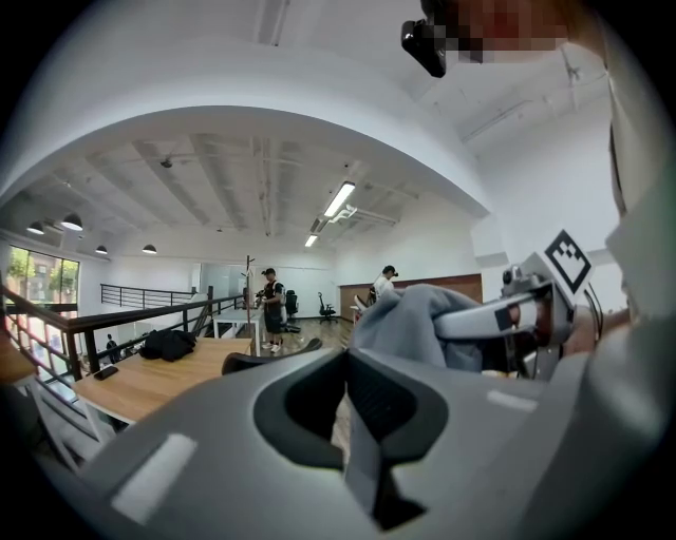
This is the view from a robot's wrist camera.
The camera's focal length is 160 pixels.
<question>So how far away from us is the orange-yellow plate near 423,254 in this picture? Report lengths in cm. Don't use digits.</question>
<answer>Not in this picture.</answer>
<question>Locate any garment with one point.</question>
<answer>413,323</answer>
